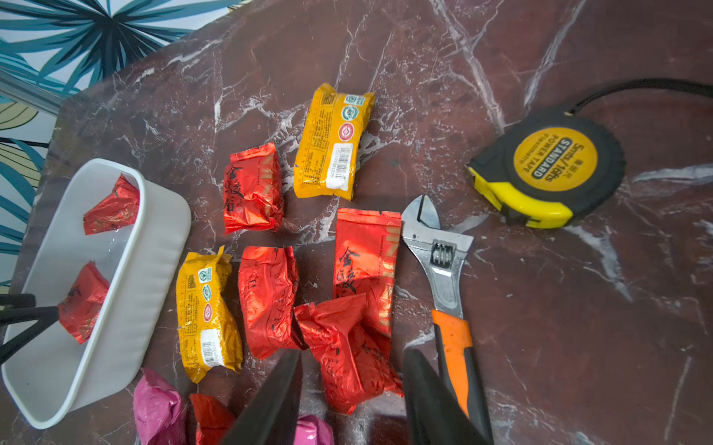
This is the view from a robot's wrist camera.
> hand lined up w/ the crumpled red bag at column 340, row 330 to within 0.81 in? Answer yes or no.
No
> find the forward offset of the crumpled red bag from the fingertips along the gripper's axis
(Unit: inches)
2.1 in
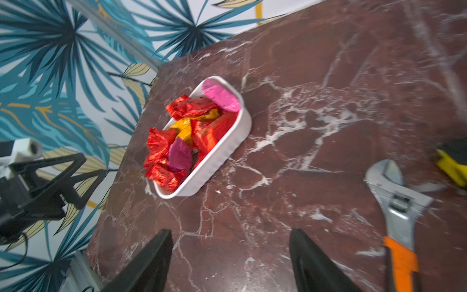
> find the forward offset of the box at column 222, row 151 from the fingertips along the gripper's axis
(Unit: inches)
8.1 in
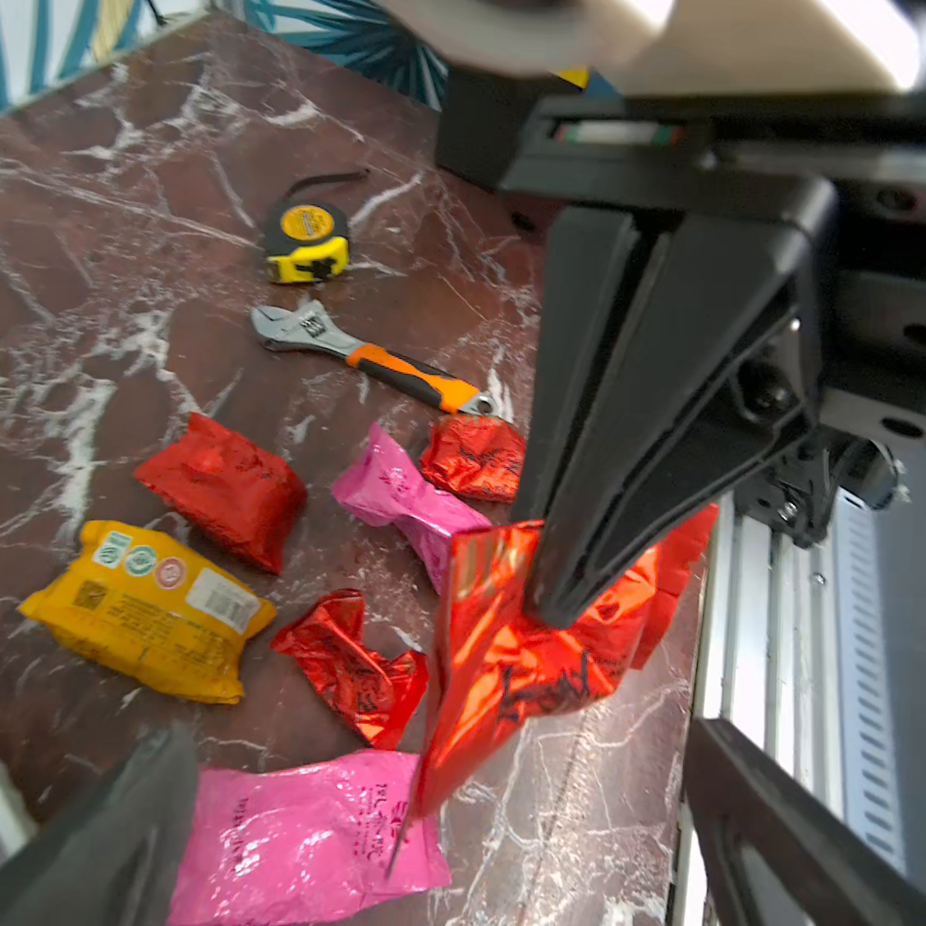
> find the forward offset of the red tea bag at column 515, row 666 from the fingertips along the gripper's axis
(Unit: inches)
0.8 in
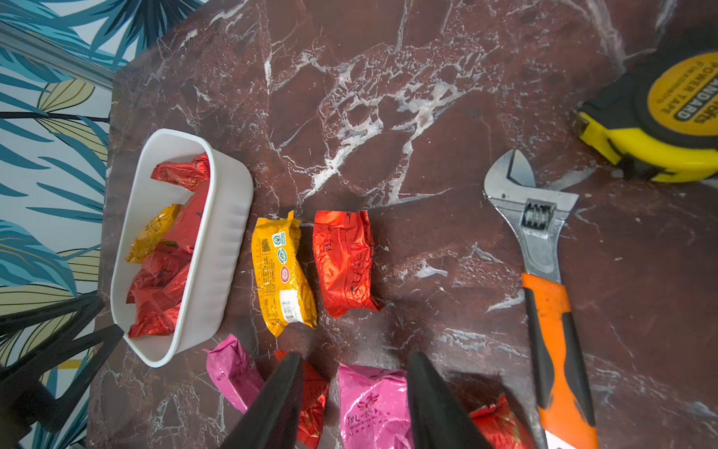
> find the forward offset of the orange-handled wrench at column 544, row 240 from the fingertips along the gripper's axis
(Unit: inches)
3.4 in
